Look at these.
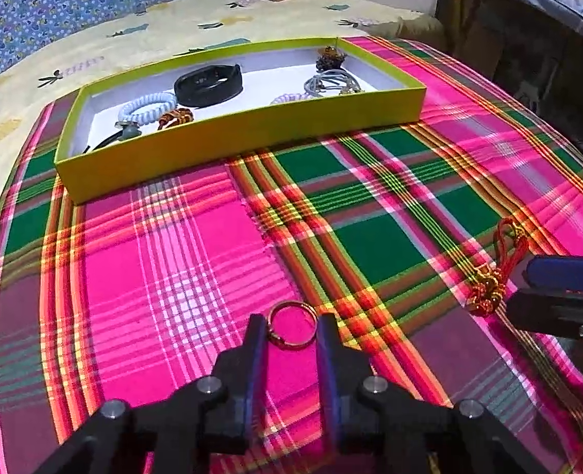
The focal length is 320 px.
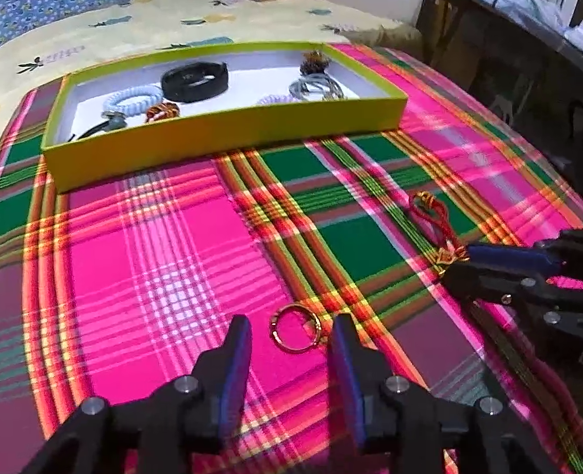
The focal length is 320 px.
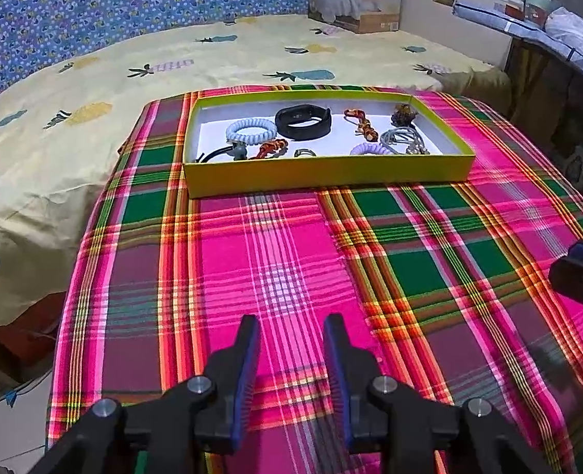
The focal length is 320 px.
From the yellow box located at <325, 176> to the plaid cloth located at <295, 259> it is 9 cm.
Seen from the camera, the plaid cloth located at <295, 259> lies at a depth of 22 cm.
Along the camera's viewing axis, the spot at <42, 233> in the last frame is 38 cm out.
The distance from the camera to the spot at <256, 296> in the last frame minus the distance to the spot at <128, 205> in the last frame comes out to -5 cm.
